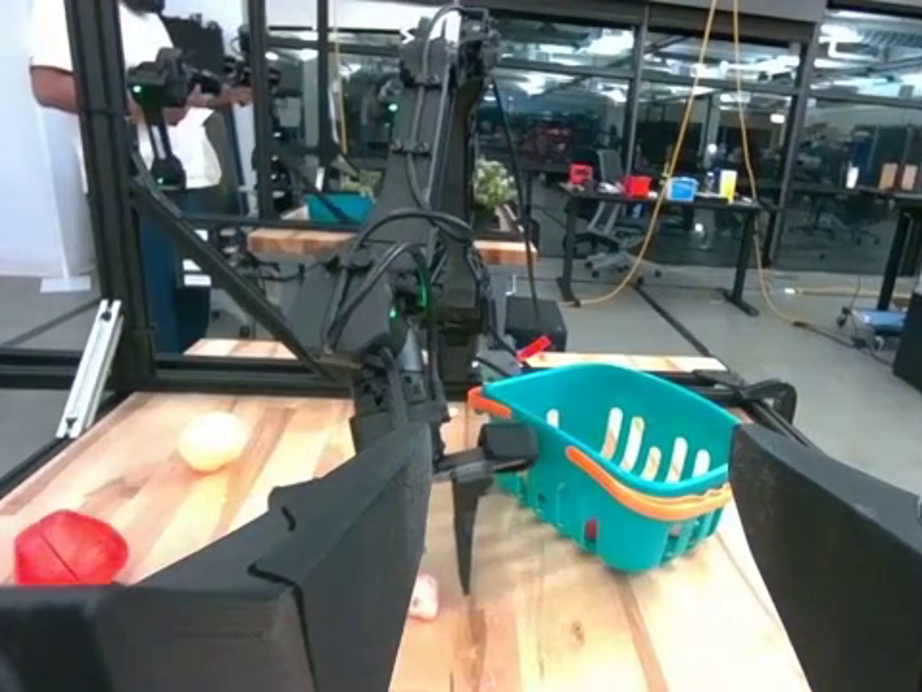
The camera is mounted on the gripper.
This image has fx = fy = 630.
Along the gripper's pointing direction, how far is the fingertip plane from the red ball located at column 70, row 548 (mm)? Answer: About 216 millimeters, forward only.
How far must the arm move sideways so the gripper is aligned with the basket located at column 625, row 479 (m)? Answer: It's 0.045 meters right.
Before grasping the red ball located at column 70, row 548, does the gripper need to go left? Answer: Yep.
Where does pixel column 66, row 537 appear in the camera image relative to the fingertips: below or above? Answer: In the camera image, pixel column 66, row 537 is below the fingertips.
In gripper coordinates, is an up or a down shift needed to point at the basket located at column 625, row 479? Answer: You'd move down.
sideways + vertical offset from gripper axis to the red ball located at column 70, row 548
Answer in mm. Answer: You'd move 304 millimeters left and 198 millimeters down.
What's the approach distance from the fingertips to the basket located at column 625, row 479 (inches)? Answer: 10.7 inches or so.
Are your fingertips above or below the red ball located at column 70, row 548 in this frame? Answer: The fingertips appear above the red ball located at column 70, row 548 in the frame.
